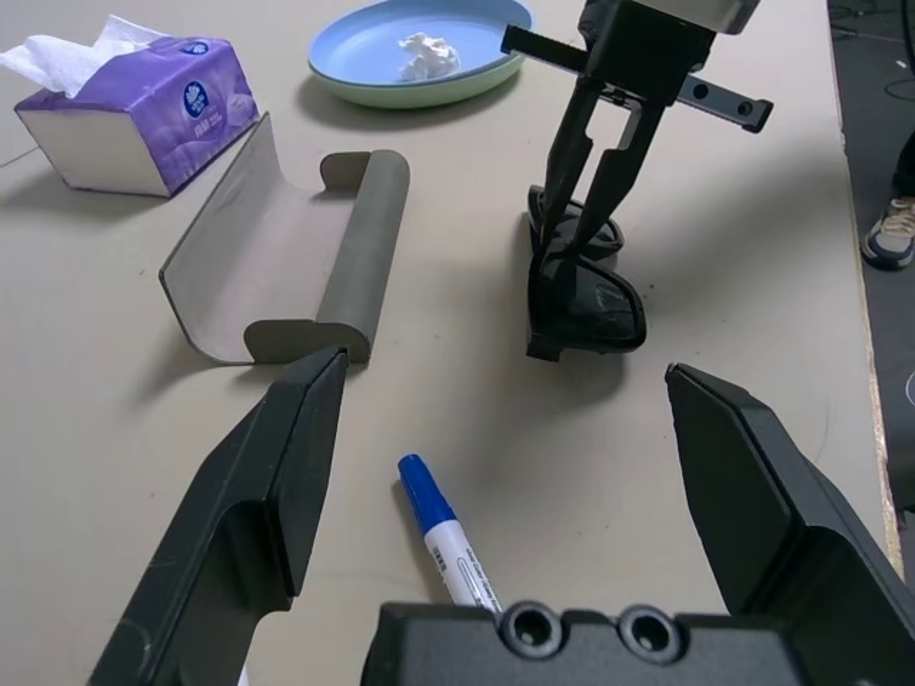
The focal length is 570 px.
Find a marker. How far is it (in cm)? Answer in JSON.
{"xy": [462, 572], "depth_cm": 18.7}
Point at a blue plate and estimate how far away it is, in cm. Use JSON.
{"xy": [358, 57], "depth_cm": 51.0}
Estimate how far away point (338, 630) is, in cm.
19.1
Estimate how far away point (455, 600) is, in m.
0.18
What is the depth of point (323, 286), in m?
0.31
